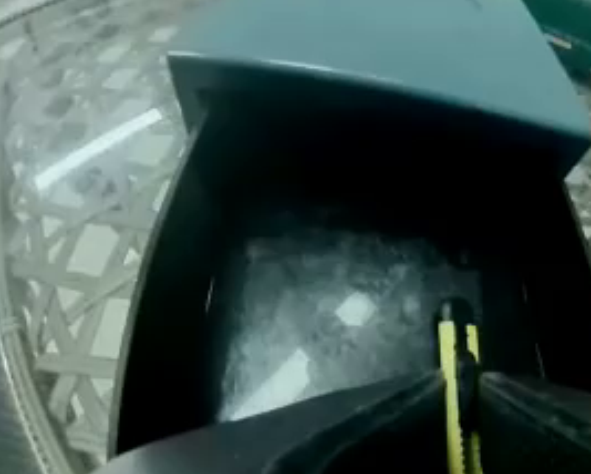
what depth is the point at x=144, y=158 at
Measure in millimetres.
I'd estimate 189 millimetres.
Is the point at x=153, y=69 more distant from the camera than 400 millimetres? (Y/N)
N
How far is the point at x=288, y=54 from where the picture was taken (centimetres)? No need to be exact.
About 11 centimetres.
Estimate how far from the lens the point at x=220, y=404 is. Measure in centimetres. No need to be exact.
Estimated at 13 centimetres.
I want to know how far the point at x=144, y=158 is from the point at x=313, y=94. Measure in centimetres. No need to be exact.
Close to 12 centimetres.
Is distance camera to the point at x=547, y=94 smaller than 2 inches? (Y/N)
N
